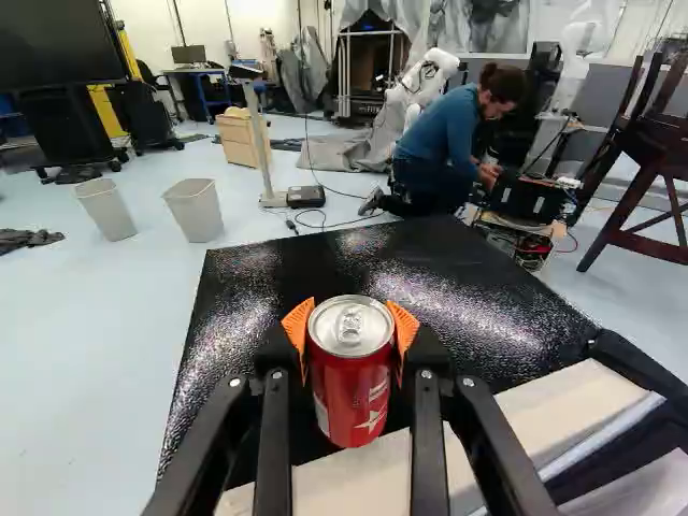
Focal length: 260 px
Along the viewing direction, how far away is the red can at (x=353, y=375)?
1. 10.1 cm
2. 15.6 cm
2
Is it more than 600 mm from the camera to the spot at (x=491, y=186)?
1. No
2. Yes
2
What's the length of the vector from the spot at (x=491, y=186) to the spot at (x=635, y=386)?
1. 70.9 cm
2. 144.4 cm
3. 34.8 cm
2
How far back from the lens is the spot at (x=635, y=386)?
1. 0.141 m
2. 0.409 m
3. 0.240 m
3
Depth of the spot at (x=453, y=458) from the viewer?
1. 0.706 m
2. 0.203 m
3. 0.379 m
2
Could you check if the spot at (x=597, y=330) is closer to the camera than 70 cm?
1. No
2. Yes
2
